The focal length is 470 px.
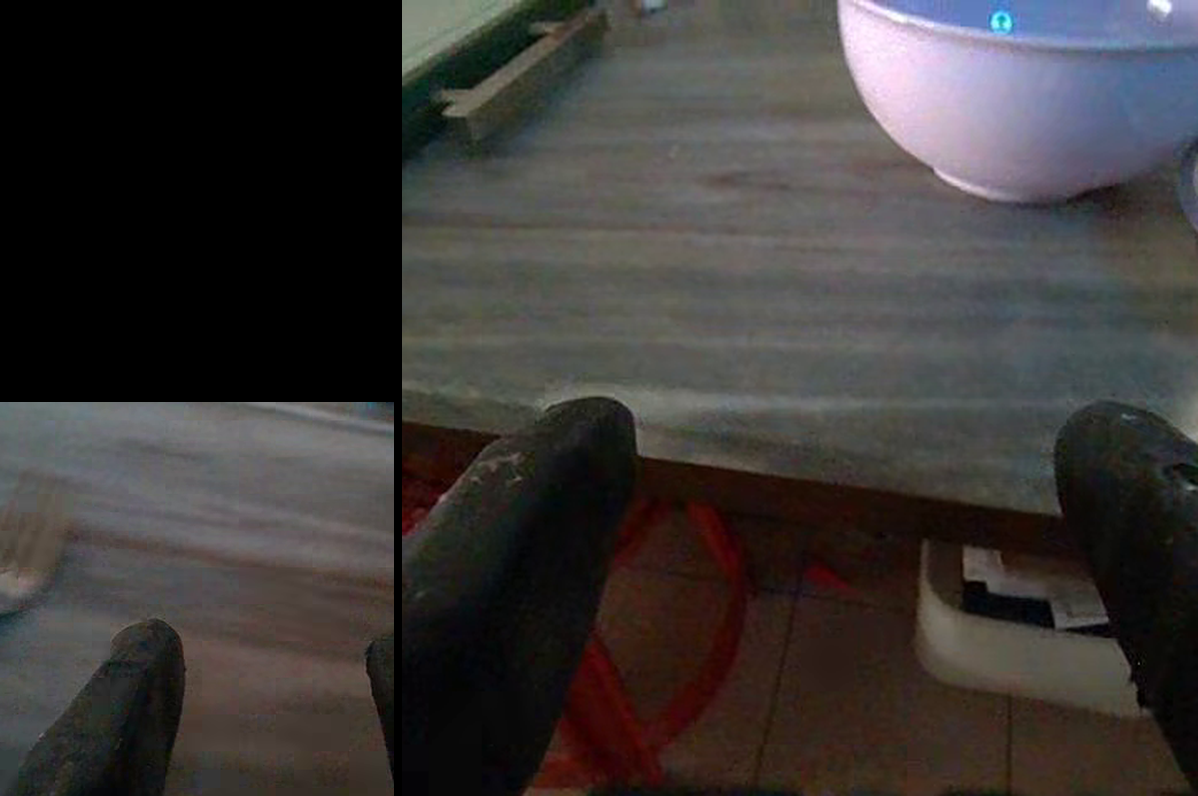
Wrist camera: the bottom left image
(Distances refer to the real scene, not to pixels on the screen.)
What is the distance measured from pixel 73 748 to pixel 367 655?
0.07 m

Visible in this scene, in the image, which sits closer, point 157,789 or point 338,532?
point 157,789

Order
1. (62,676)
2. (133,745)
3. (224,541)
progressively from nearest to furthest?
(133,745) → (62,676) → (224,541)

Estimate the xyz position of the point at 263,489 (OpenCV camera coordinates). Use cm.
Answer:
(2.7, -4.4, 18.7)

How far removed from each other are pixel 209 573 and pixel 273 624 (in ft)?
0.09

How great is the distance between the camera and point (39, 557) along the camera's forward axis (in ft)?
0.49

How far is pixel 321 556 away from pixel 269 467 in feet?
0.18

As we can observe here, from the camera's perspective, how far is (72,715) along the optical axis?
0.07 metres

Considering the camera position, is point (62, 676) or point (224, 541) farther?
point (224, 541)

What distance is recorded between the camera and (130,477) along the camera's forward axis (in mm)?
185

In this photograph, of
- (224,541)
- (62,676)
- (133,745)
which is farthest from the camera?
(224,541)

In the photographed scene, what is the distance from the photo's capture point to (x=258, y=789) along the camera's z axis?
0.09 m

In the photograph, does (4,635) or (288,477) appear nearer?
(4,635)

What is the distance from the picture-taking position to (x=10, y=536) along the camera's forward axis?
0.503ft

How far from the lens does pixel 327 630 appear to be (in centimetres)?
14.0

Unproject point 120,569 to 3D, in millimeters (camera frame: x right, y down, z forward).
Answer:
(-24, -9, 150)

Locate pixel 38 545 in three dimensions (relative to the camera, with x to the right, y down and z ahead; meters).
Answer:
(-0.050, -0.017, 0.152)

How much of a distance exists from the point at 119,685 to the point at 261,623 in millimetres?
73

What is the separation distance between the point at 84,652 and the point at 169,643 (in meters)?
0.04

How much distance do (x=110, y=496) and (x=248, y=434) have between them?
0.257 feet

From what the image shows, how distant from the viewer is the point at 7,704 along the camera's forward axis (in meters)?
0.12

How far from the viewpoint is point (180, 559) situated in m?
0.16

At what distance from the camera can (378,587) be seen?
0.16m
